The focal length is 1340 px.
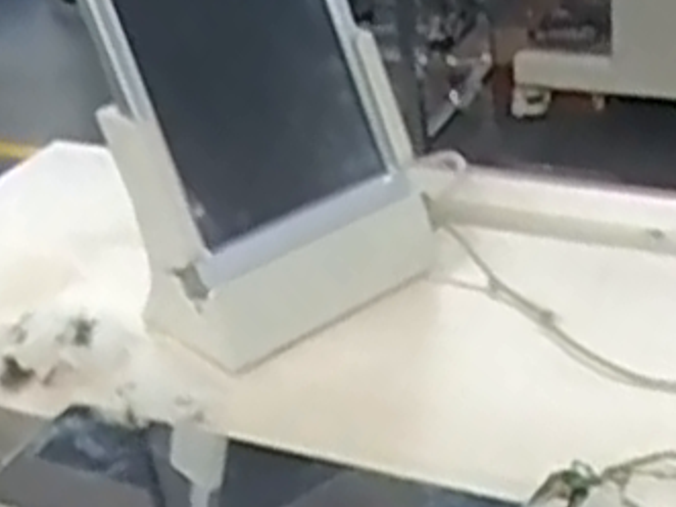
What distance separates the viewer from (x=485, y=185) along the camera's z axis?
842 mm

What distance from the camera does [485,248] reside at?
30.98 inches

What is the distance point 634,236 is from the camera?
31.78 inches

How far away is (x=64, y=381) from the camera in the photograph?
72.0 centimetres

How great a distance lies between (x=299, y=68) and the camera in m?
0.74

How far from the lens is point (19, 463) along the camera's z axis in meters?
0.64

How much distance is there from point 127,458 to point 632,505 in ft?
0.79

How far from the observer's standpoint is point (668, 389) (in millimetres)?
663

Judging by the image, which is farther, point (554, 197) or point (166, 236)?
point (554, 197)

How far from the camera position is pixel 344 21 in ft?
2.46

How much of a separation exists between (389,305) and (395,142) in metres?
0.09

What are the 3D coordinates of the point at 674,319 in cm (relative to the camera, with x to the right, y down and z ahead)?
(18.0, 3.5, 70.3)

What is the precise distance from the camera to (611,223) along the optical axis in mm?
812

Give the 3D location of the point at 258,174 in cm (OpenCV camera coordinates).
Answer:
(-4.2, -4.2, 72.1)

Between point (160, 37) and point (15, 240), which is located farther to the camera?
point (15, 240)

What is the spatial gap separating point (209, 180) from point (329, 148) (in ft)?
0.27

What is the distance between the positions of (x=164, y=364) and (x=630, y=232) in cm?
29.2

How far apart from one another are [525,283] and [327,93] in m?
0.15

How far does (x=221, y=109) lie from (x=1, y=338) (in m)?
0.18

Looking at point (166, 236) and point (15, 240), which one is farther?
point (15, 240)

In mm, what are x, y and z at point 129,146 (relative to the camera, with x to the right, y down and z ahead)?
(-107, -55, 699)
